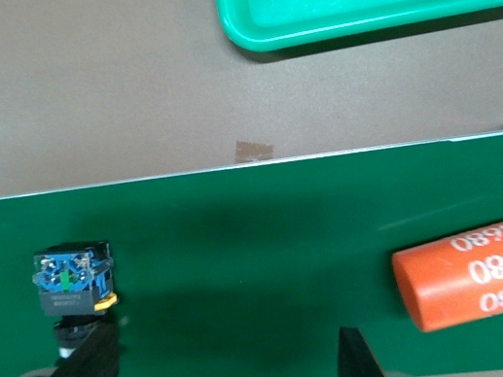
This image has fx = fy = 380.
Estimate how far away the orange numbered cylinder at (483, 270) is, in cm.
20.1
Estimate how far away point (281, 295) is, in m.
0.24
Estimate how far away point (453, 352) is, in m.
0.23
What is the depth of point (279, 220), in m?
0.23
